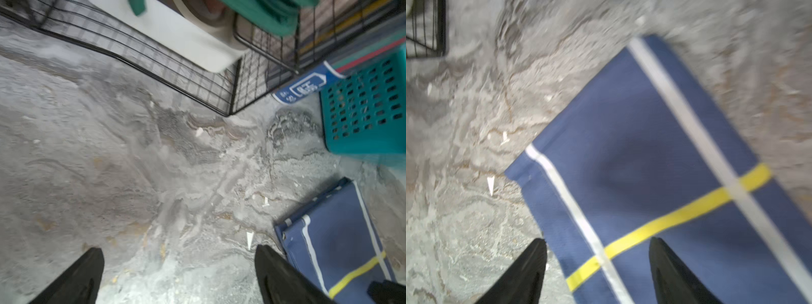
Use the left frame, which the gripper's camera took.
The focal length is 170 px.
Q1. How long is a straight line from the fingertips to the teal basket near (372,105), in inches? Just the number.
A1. 11.1

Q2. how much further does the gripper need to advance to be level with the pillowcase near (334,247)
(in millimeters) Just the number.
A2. 89

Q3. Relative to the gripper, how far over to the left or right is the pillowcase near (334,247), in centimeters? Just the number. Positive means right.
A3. +21.0

